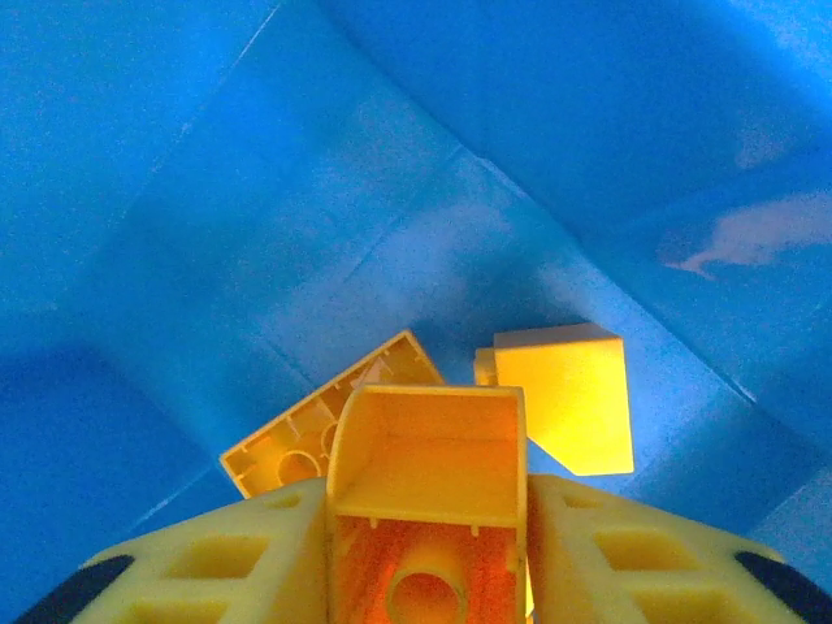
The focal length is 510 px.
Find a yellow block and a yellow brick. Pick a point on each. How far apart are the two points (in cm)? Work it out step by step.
Yellow block: pixel (566, 397), depth: about 11.6 cm
Yellow brick: pixel (428, 450), depth: about 9.7 cm
Offset in the image plane: about 3.2 cm
Depth offset = 11.6 - 9.7 = 1.9 cm
Straight-line distance = sqrt(offset in the image plane^2 + depth offset^2) = sqrt(3.2^2 + 1.9^2) = 3.7 cm
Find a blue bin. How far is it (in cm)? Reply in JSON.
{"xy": [195, 195], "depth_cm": 15.7}
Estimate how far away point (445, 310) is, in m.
0.150
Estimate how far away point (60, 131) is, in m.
0.120
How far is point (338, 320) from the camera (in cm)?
15.5
